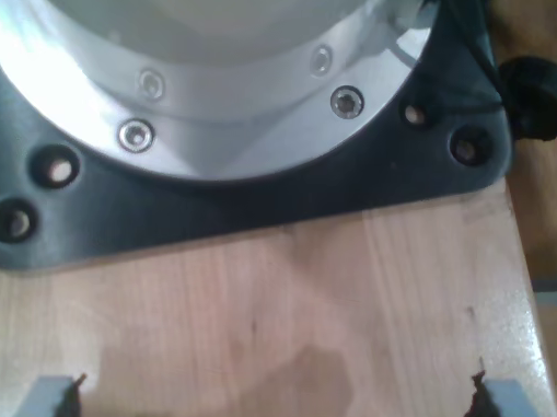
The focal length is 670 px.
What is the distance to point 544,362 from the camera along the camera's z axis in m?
0.183

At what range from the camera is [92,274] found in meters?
0.177

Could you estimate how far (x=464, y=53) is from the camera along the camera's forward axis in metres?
0.186

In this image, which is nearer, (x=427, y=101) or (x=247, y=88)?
(x=247, y=88)

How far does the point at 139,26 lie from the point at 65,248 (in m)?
0.096

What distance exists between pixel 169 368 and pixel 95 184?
0.052 m

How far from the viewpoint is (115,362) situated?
17.5cm

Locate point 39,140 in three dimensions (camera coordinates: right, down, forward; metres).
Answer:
(-0.058, -0.016, 0.165)

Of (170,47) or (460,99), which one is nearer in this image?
(170,47)

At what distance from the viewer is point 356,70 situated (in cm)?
12.8

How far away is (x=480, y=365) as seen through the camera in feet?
0.596

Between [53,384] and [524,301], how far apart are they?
0.414 feet

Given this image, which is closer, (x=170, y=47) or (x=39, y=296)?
(x=170, y=47)

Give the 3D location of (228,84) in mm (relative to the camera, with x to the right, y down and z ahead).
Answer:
(-8, -20, 110)

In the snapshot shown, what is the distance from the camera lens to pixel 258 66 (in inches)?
4.07

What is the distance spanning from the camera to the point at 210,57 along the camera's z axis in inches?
3.86

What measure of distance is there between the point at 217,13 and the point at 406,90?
0.307 feet
